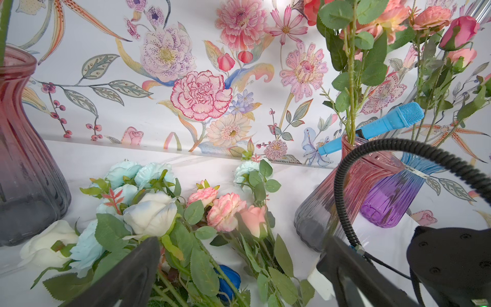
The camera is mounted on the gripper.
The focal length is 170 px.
The real width of the pink rose near (200,96) is roughly 0.15 m.
